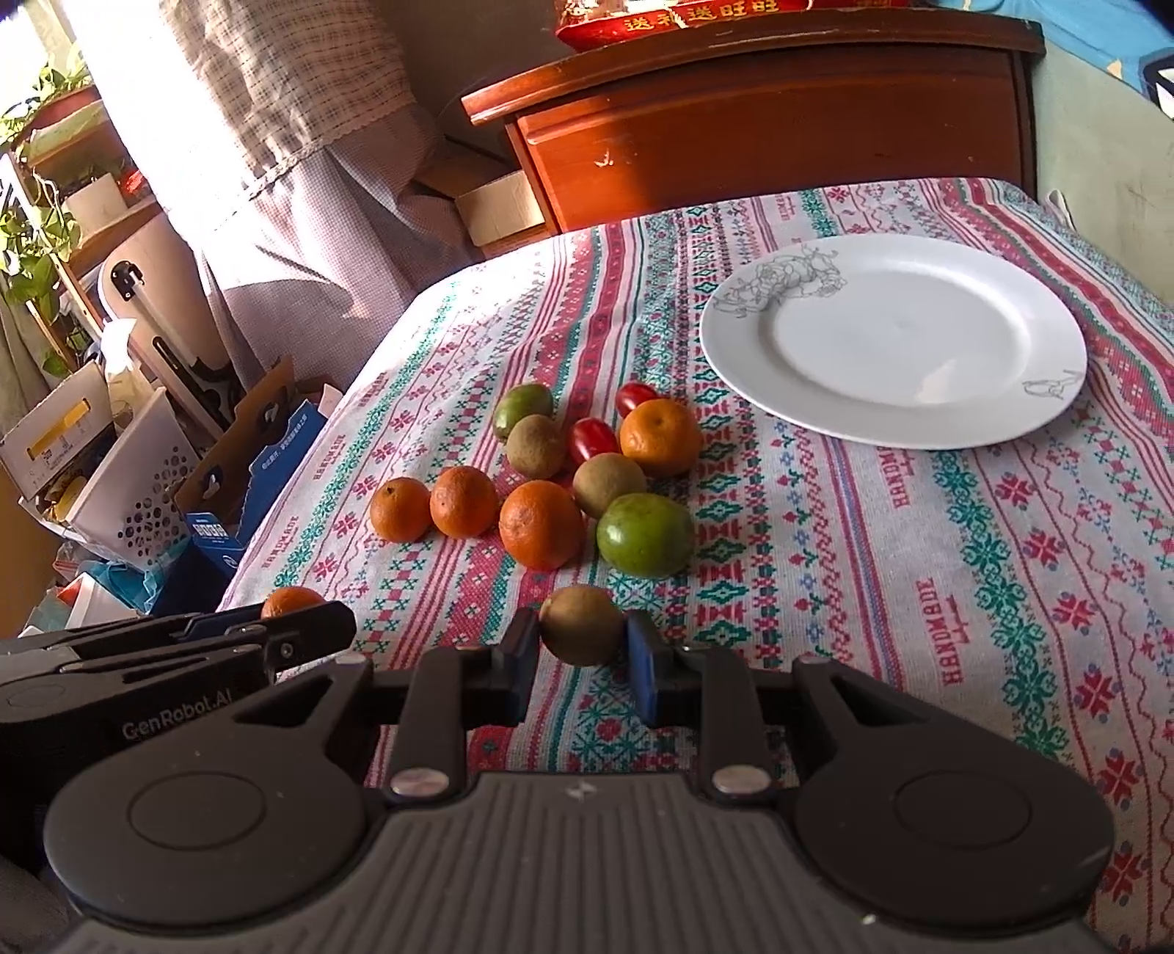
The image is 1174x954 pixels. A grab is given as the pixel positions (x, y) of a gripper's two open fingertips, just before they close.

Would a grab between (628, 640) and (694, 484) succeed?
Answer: Yes

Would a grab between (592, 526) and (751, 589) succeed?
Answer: No

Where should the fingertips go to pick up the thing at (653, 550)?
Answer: [[617, 630], [681, 487]]

